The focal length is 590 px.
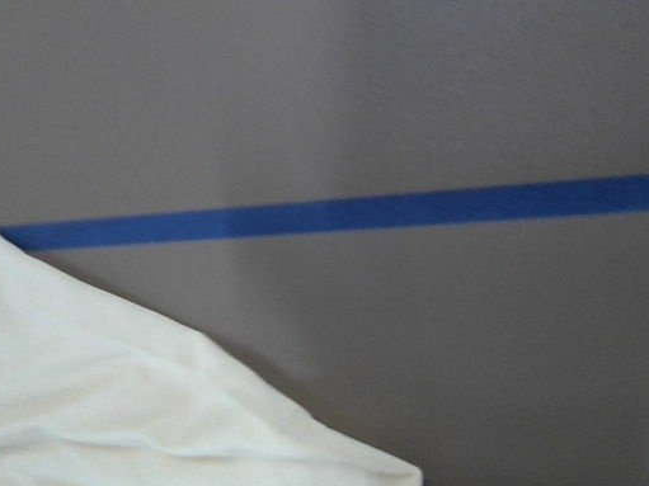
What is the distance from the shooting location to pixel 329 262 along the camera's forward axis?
0.612ft

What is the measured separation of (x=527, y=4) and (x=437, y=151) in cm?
4.6

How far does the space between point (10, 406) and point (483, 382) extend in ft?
0.585

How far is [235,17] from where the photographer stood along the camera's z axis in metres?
0.187

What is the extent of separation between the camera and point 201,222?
19.7 centimetres

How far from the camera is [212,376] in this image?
7.78 inches

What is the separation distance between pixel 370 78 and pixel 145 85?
0.076 meters

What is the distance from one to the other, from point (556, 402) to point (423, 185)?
76 millimetres

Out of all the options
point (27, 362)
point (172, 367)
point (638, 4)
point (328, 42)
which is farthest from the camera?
point (27, 362)

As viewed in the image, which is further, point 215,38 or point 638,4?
point 215,38

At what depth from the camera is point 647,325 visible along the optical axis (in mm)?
162

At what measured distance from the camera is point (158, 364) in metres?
0.204

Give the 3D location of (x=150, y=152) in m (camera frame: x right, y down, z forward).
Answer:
(-0.059, -0.030, 0.200)

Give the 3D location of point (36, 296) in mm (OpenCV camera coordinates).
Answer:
(-106, 20, 218)

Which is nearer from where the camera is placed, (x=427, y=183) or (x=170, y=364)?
(x=427, y=183)

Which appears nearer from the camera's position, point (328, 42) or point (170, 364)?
point (328, 42)

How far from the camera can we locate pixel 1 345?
0.740ft

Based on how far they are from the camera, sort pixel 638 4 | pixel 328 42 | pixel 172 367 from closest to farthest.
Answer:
pixel 638 4
pixel 328 42
pixel 172 367

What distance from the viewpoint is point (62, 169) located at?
210mm

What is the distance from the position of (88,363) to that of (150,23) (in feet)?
0.394

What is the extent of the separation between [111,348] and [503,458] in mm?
138

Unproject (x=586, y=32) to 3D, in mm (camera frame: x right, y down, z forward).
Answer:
(71, -57, 160)

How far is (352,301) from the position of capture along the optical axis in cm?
18.6
